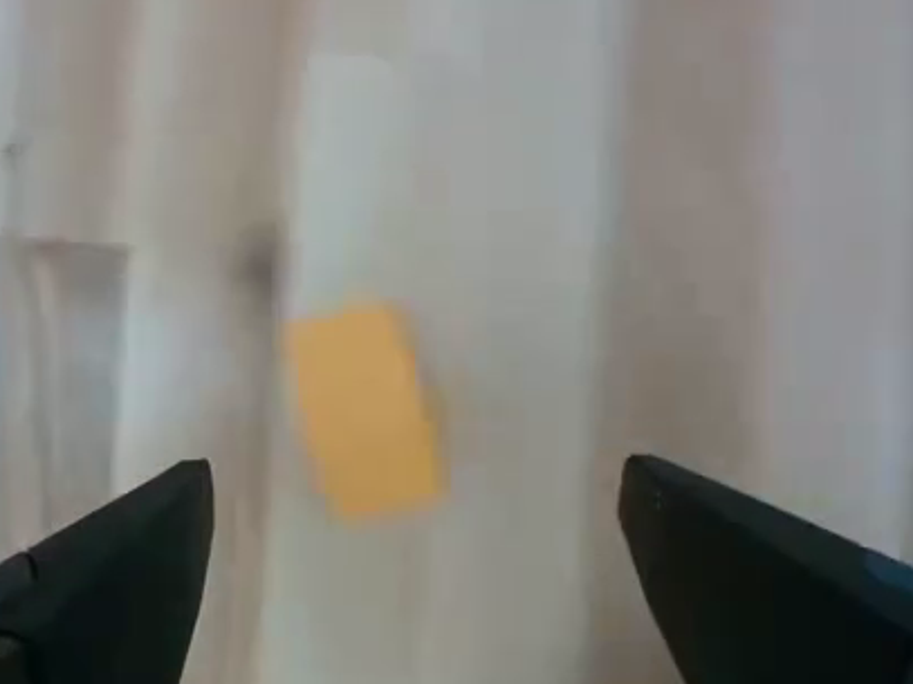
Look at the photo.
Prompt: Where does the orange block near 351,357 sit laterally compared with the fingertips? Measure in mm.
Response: left 10 mm

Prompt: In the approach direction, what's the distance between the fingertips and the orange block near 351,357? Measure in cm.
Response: 9.2 cm

